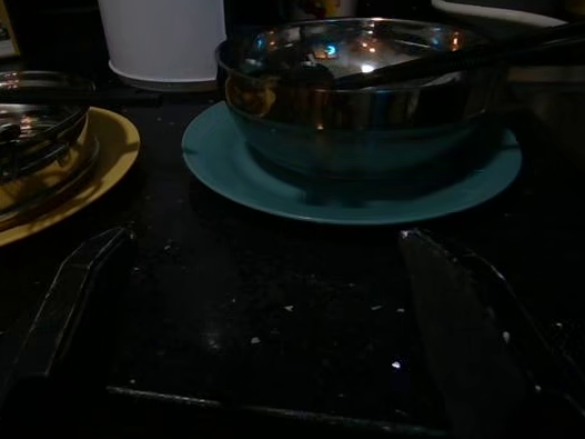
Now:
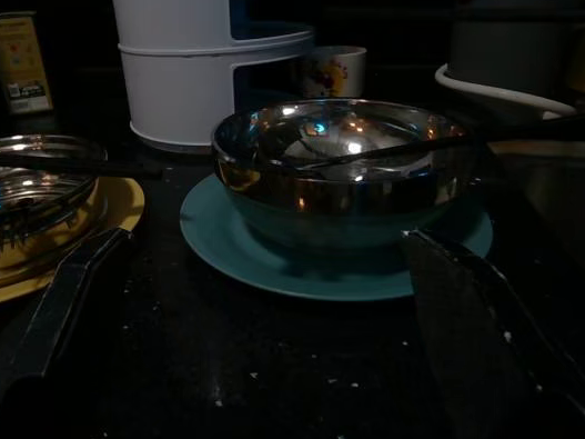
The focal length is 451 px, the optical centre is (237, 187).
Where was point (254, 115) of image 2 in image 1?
[260, 35]
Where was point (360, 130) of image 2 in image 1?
[372, 50]
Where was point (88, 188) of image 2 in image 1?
[78, 122]
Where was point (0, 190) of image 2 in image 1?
out of view
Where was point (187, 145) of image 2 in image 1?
[175, 81]
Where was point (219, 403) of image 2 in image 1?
[255, 340]
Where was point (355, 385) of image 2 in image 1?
[401, 310]
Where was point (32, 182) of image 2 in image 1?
[12, 124]
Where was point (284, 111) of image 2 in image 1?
[291, 32]
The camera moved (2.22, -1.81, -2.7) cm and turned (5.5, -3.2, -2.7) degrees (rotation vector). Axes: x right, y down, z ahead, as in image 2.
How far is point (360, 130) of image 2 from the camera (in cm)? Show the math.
In image 1: (372, 50)
Lens distortion: small
Without the rotation = (372, 50) rotated by (-5.5, 3.2, 2.7) degrees = (402, 101)
Disparity in x = 402 − 360 = 42 px
Pixels from centre = 402 − 237 = 165 px
Depth = (focal length × move right − pixels from centre × move ahead) ÷ disparity = (451 × 2.22 − 165 × (-2.7)) ÷ 42 = (1001.22 − (-445.5)) ÷ 42 = 1446.72 ÷ 42 = 34.4 cm
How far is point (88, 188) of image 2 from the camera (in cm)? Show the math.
In image 1: (78, 122)
Lens distortion: small
Without the rotation = (78, 122) rotated by (-5.5, 3.2, 2.7) degrees = (109, 160)
Disparity in y = 160 − 188 = -28 px
Pixels from centre = 160 − 187 = -27 px
Depth = (focal length × move down − pixels from centre × move ahead) ÷ disparity = (451 × (-1.81) − (-27) × (-2.7)) ÷ (-28) = (-816.31 − 72.9) ÷ (-28) = -889.21 ÷ (-28) = 31.8 cm
